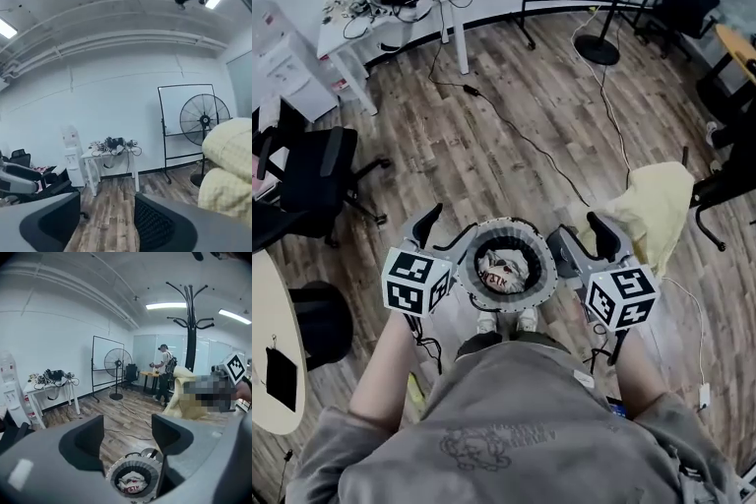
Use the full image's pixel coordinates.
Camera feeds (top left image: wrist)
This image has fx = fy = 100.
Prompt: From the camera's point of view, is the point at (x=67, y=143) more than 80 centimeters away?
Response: Yep

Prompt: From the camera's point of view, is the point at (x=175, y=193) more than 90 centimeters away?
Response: Yep

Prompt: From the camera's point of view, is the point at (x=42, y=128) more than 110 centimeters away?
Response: Yep

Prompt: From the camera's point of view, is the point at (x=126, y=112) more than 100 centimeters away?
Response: Yep

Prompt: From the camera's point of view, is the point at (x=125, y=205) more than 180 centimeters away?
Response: Nope

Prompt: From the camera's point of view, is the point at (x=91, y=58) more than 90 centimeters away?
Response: Yep

